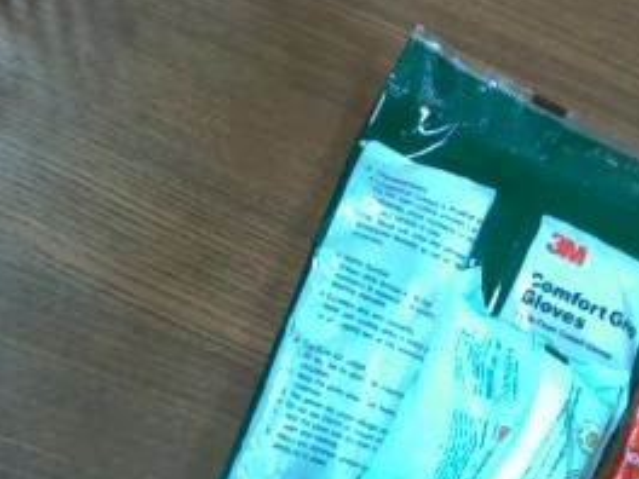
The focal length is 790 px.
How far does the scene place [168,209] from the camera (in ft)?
0.96

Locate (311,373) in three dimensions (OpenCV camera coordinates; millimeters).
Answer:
(-2, 46, 274)

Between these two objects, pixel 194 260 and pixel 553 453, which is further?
pixel 194 260

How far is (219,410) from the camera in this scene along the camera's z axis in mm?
285

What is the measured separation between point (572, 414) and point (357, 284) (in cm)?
8.6

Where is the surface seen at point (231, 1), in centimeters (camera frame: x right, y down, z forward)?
(-3.3, -9.1, 30.3)

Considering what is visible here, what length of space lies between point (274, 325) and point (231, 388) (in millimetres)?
27

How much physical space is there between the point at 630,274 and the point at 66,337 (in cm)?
20.8

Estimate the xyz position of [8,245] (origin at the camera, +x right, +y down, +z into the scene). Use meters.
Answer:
(-0.108, 0.002, 0.284)

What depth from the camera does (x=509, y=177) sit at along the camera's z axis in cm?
29.0

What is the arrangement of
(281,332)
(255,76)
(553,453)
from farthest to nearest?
(255,76)
(281,332)
(553,453)

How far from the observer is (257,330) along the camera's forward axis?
0.951 feet

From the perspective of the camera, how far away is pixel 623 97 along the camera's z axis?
317 millimetres

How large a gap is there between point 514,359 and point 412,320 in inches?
1.59

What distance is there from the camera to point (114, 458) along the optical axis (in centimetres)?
28.0

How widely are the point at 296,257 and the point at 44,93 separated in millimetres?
108

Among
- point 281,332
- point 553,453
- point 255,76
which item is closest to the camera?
point 553,453

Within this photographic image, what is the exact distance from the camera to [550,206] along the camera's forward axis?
29.0 cm

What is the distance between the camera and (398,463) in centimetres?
25.9

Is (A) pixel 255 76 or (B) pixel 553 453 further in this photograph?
(A) pixel 255 76

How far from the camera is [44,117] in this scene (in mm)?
291

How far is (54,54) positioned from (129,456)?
146 millimetres
